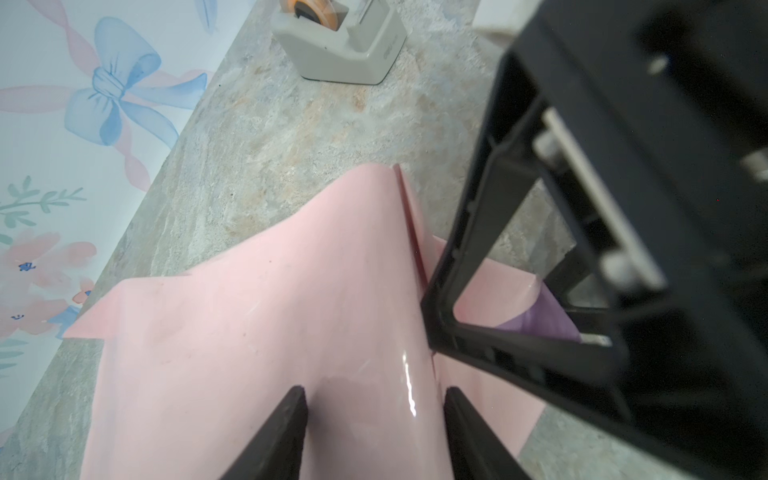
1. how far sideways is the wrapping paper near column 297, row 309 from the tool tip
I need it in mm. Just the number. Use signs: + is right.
-36
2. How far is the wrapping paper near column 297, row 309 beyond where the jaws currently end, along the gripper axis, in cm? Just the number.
3.3
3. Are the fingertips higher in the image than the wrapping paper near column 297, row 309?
no
